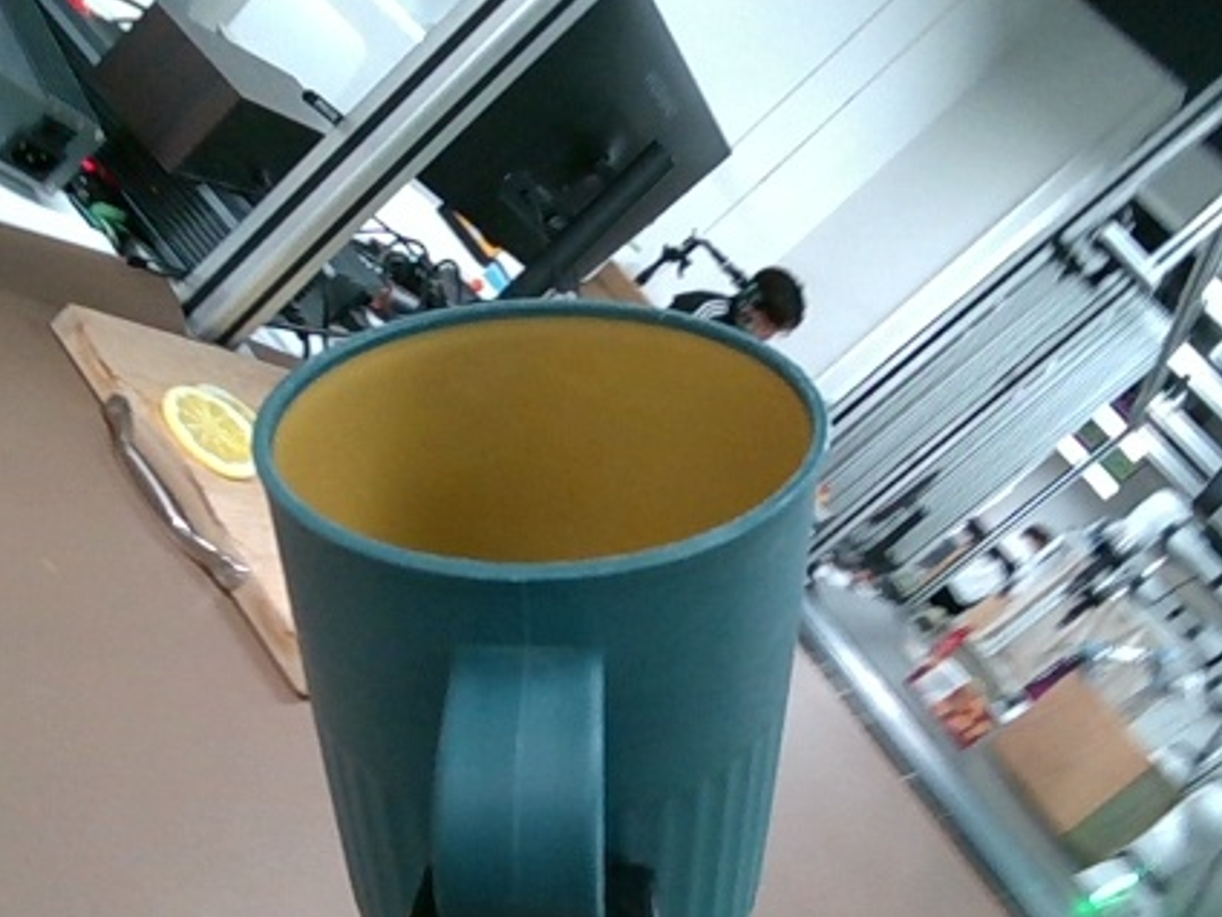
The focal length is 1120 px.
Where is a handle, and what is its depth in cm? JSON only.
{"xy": [517, 840], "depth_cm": 10.8}
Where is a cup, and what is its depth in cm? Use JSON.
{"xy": [543, 506], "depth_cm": 18.9}
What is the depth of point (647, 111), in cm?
130.2
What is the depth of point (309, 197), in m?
0.66
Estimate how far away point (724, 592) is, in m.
0.13
